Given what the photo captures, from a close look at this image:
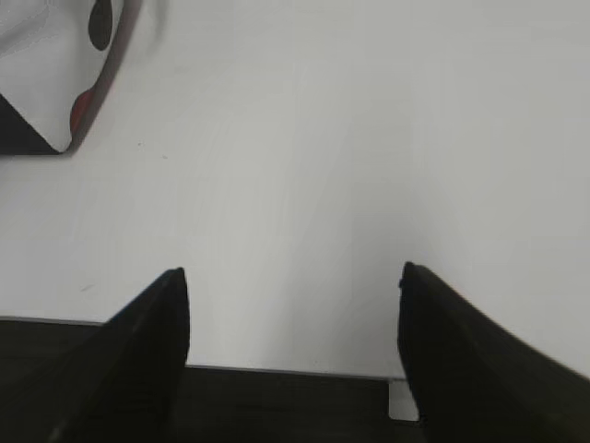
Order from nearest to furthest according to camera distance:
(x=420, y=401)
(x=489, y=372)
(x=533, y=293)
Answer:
(x=489, y=372) < (x=420, y=401) < (x=533, y=293)

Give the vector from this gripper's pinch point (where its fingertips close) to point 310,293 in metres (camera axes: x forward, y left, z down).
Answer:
(0.216, -0.011, 0.041)

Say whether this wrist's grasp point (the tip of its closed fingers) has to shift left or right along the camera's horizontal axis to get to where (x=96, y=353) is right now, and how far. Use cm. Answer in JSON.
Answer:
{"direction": "left", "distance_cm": 3.4}

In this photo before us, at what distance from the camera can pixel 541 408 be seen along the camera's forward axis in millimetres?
62

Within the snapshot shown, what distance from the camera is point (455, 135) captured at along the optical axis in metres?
0.392

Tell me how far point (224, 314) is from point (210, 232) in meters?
0.067

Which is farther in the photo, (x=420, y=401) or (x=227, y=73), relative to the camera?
(x=227, y=73)

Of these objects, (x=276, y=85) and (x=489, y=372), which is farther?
(x=276, y=85)

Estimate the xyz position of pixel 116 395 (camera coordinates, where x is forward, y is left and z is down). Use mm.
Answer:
(75, 30, 31)

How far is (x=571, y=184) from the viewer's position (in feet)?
1.206

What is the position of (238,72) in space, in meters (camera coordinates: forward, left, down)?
(0.432, 0.056, -0.126)

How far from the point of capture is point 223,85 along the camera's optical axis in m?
0.426

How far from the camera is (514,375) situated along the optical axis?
0.236 ft

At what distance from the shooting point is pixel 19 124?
1.150 feet

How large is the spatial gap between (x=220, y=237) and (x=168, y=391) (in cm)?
25.7

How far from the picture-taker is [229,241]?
35.7cm

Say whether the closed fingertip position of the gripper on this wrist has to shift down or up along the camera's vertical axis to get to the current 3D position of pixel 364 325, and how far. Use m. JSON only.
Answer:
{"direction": "down", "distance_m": 0.061}

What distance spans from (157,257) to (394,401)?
0.203 metres

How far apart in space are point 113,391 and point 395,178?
325 millimetres

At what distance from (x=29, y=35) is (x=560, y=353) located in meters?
0.447

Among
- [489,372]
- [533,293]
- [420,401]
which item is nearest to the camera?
[489,372]

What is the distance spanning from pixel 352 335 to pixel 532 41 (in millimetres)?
329

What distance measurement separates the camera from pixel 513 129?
39.2 centimetres

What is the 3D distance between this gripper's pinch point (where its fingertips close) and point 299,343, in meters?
0.213

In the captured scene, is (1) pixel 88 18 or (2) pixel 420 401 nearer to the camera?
(2) pixel 420 401

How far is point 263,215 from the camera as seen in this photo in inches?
14.40

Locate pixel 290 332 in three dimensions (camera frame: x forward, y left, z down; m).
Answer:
(0.325, 0.004, 0.092)
